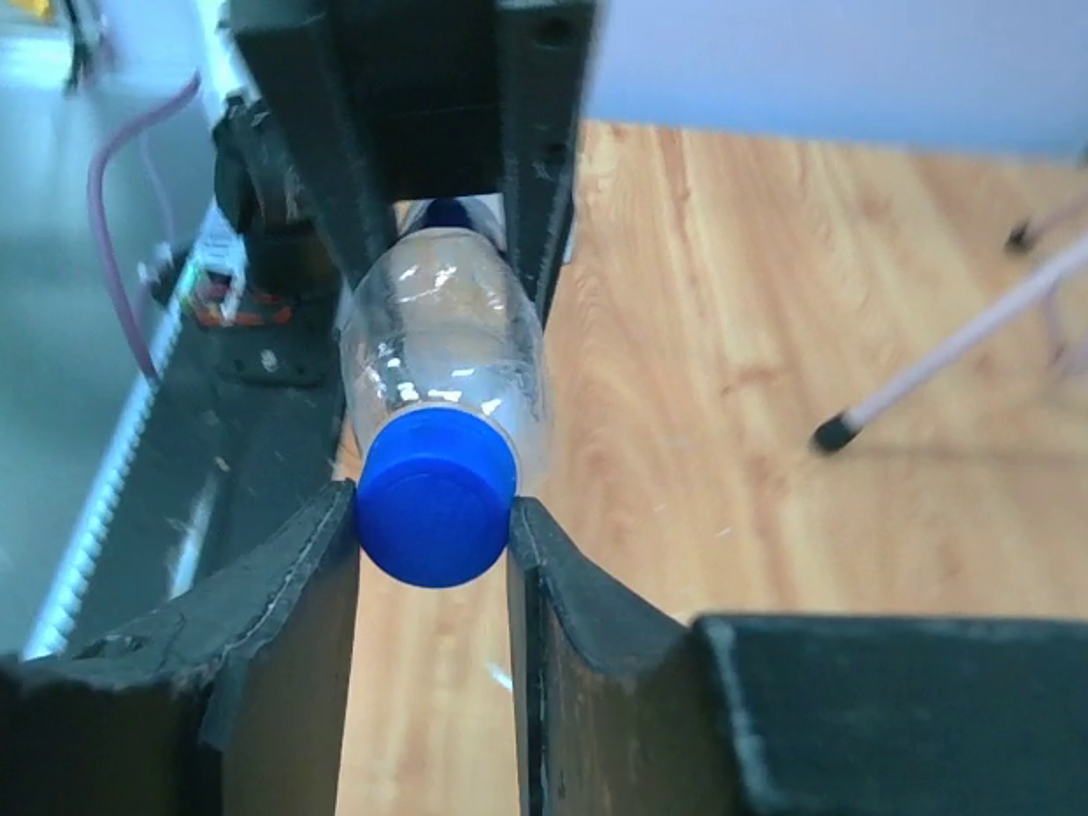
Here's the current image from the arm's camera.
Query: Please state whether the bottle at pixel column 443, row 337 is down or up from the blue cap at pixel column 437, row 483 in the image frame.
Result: up
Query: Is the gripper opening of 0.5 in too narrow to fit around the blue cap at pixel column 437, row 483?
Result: yep
